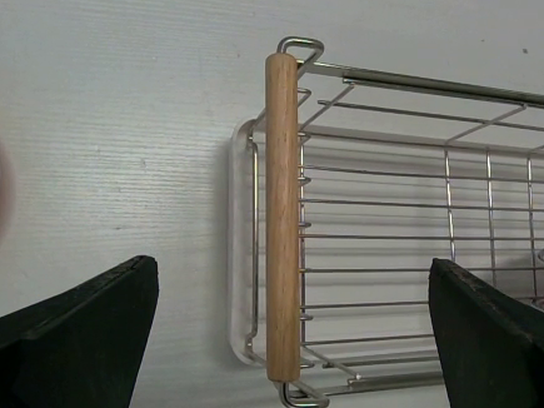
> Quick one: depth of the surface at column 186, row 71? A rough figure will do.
~40 cm
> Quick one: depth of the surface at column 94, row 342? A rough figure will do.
~11 cm
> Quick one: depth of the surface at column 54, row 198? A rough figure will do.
~36 cm
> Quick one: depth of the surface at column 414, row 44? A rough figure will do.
~46 cm
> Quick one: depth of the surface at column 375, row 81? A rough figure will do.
~29 cm
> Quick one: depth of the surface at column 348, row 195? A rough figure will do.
~41 cm
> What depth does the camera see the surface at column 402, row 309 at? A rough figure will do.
~41 cm
